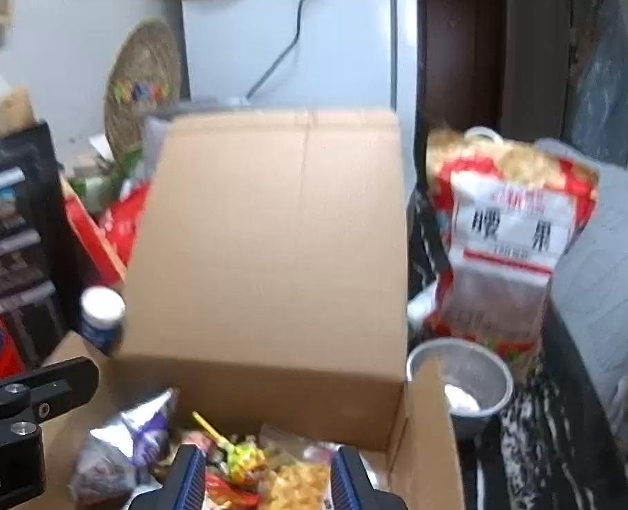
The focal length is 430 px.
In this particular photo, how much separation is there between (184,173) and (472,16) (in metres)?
3.686

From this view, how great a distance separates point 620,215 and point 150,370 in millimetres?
664

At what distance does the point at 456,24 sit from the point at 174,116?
3525mm

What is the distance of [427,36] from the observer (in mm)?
3260

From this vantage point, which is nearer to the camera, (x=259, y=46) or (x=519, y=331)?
(x=519, y=331)

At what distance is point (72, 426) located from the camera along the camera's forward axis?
0.247 meters

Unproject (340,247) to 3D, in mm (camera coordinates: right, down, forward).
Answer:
(21, -6, 336)

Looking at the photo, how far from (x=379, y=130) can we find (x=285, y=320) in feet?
0.661

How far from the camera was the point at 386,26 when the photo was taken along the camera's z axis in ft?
2.687

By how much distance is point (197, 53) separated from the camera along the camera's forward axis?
2.906 feet

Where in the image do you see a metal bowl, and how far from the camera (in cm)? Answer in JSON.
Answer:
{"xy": [467, 381], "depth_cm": 38.4}

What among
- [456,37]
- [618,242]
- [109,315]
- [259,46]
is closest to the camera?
[109,315]

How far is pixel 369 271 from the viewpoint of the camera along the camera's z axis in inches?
12.84

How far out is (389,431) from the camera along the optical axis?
1.040 feet

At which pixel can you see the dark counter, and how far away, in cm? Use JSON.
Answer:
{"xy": [546, 446], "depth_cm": 33.4}

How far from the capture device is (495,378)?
0.358 m

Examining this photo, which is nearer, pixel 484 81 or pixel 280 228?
pixel 280 228

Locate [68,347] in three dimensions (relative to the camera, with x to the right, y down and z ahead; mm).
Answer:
(-183, 63, 274)

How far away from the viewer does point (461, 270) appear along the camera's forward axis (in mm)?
381
